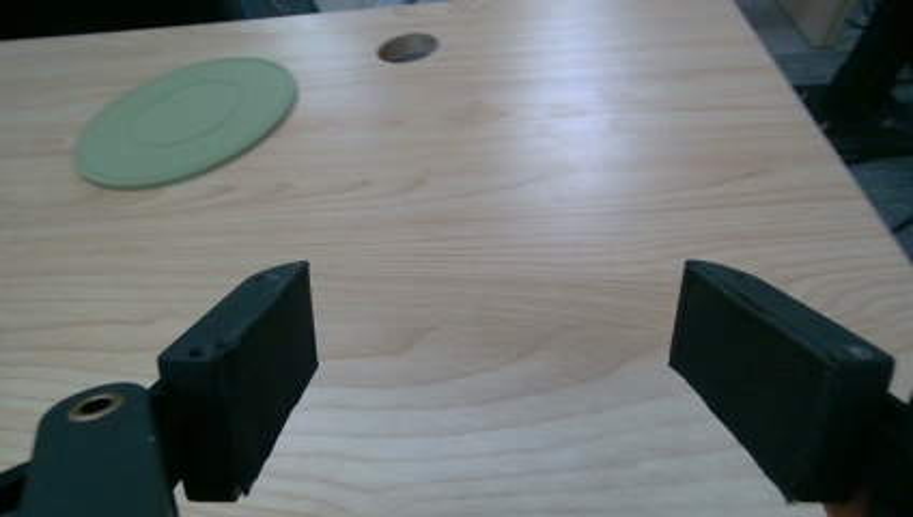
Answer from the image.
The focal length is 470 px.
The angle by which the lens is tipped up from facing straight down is 40°.
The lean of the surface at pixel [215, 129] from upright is 89°.
